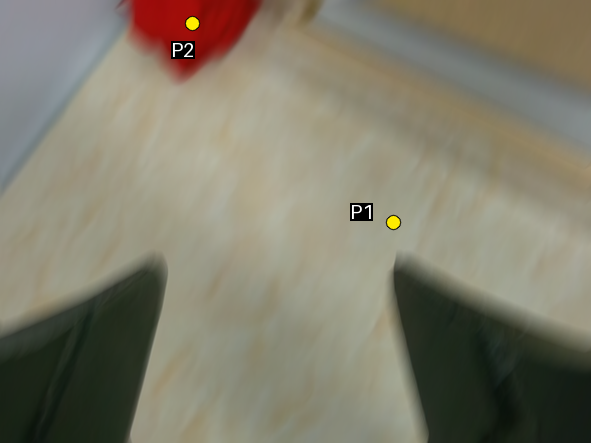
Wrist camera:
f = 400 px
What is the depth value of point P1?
35.8 cm.
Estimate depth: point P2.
39.5 cm.
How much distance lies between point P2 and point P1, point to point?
27.9 cm.
